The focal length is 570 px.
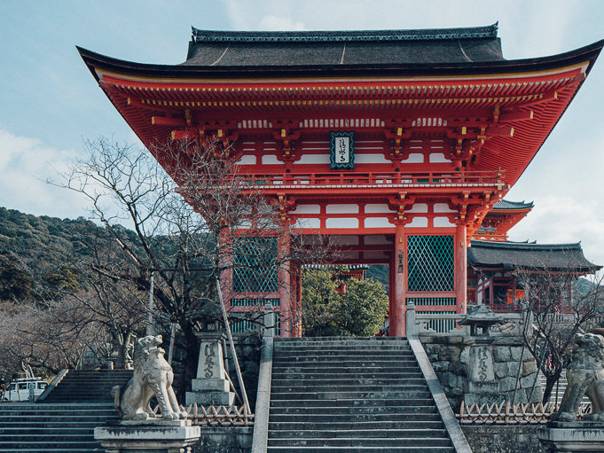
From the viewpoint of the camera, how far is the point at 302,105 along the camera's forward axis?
17718 millimetres

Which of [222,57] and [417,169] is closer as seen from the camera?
[417,169]

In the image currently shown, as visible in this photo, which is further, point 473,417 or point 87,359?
point 87,359

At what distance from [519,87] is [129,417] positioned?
14.0 m

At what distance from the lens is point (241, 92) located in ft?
56.8

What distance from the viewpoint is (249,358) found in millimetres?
15291

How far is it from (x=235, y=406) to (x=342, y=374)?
2.69m

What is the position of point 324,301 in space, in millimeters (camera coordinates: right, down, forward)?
(1052, 3521, 26340)

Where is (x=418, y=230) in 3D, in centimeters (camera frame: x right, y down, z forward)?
(373, 14, 1791)

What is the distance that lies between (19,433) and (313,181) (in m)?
10.2

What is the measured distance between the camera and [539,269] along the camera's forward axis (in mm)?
30470

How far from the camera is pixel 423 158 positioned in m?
18.6

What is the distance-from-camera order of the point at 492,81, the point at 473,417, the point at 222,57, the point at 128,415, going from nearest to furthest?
1. the point at 128,415
2. the point at 473,417
3. the point at 492,81
4. the point at 222,57

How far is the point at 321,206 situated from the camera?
18442 millimetres

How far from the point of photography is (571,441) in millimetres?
8065

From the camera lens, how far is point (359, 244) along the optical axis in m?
21.0

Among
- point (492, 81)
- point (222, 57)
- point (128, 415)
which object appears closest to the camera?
point (128, 415)

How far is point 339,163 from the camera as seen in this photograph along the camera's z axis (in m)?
18.3

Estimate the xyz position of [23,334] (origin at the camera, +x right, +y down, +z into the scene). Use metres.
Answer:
(-14.58, 5.71, 30.96)

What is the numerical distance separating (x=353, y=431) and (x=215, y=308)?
5101 millimetres

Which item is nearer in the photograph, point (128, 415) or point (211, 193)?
point (128, 415)

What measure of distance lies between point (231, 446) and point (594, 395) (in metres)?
6.87

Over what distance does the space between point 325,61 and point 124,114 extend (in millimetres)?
7536
